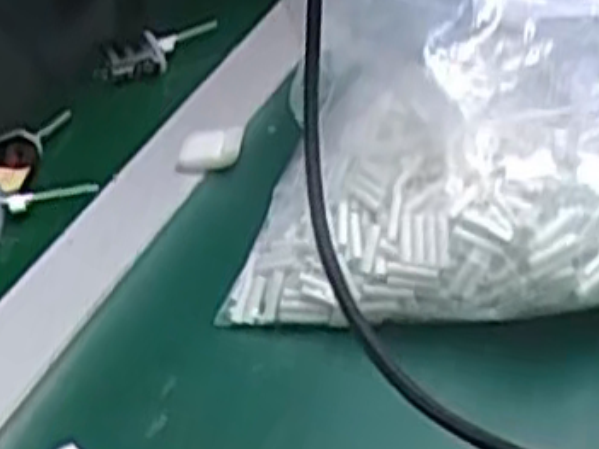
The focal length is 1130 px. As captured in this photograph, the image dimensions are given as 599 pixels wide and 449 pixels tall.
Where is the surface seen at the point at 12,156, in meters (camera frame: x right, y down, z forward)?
(-0.171, -0.041, 0.661)

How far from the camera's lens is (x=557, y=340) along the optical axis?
19.66 inches

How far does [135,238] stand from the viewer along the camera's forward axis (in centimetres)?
60.1

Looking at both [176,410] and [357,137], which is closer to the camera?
[176,410]

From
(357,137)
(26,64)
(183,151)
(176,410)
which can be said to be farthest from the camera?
(26,64)

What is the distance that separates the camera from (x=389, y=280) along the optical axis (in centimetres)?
50.1

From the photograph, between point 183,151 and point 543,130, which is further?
point 183,151

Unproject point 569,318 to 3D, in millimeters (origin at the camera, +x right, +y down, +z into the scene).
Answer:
(116, 40, 499)

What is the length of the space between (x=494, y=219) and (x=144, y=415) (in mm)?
171

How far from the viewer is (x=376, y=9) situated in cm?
54.2

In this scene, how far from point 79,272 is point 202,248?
7.1 centimetres

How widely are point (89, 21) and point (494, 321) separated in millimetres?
986

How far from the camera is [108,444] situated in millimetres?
458

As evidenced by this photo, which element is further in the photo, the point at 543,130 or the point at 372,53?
the point at 372,53

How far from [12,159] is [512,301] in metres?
0.320

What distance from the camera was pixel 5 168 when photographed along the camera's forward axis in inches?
25.90

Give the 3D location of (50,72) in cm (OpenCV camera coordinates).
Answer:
(-33.0, -20.1, 147.1)

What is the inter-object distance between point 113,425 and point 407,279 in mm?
141

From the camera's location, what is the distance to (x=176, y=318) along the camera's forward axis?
512mm

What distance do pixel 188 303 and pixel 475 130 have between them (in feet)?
0.494

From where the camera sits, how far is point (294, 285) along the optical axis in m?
0.513

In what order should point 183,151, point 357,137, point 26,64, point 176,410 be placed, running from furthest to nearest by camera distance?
point 26,64
point 183,151
point 357,137
point 176,410

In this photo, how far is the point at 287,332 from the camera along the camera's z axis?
0.517m
